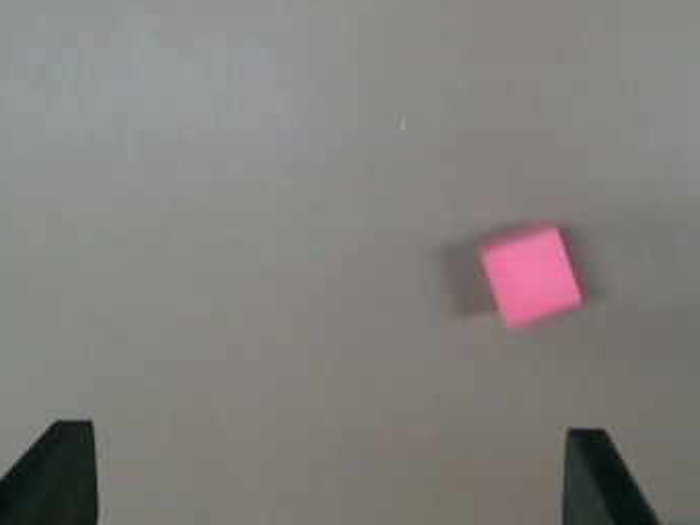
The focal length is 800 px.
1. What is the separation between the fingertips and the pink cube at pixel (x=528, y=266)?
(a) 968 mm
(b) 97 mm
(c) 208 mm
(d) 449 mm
(d)
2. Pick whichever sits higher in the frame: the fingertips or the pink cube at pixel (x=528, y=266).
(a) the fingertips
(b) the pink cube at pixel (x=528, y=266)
(b)
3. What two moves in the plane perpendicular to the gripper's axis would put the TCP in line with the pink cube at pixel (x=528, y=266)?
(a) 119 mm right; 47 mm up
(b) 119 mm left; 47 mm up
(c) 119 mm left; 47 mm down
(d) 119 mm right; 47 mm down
(d)
